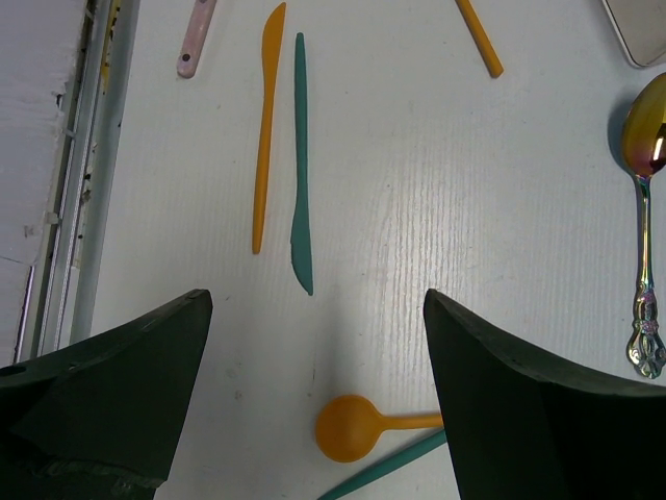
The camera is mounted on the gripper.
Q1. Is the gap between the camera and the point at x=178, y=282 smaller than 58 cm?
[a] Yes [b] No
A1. [a]

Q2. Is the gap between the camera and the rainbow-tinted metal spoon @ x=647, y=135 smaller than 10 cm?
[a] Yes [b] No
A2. [b]

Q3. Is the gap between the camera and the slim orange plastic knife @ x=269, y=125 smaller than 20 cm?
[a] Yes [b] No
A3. [b]

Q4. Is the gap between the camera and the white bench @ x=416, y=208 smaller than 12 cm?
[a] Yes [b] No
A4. [b]

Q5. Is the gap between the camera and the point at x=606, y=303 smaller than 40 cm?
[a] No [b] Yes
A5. [b]

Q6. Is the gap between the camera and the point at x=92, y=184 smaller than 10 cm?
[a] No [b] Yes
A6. [a]

